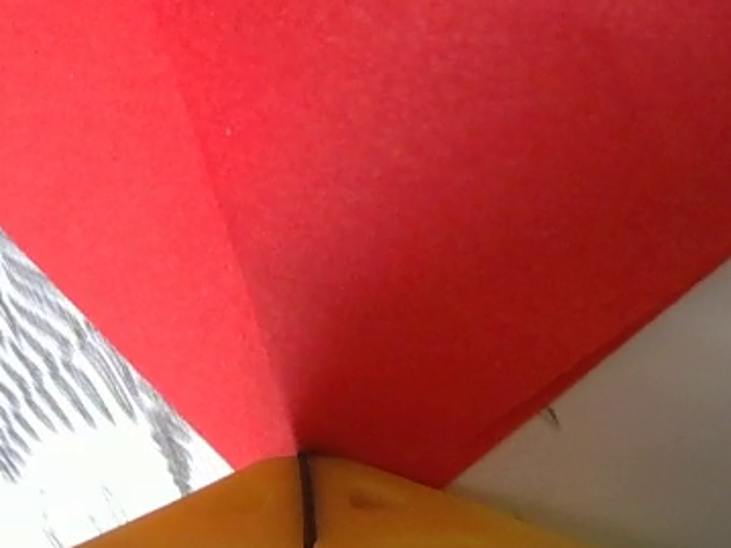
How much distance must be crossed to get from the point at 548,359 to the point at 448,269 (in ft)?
0.038

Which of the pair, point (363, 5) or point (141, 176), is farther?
point (141, 176)

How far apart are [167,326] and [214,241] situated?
0.052 ft

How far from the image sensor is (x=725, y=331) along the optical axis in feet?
0.211

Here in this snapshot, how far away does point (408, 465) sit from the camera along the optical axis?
0.086 meters

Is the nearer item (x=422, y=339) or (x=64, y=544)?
(x=422, y=339)

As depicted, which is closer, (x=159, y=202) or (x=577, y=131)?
(x=577, y=131)

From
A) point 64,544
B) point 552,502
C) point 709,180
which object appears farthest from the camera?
point 64,544

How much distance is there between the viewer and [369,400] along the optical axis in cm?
8.4

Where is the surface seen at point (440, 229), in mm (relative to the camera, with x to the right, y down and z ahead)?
(7, -4, 72)

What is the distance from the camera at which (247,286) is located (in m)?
0.086

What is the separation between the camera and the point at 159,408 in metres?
0.105

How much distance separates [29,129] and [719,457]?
8.1 cm

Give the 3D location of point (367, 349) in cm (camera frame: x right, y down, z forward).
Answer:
(0.0, 0.7, 8.2)

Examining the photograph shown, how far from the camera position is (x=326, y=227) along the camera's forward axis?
7.8 centimetres

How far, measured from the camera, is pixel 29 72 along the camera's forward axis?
89 millimetres

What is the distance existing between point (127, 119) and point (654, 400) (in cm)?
5.9

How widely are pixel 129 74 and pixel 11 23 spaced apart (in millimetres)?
18

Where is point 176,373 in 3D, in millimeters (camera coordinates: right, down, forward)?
(-24, 12, 99)

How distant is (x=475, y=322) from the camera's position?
0.074 meters

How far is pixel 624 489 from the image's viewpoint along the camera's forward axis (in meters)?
0.076

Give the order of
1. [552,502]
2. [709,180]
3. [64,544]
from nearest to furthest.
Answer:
[709,180]
[552,502]
[64,544]
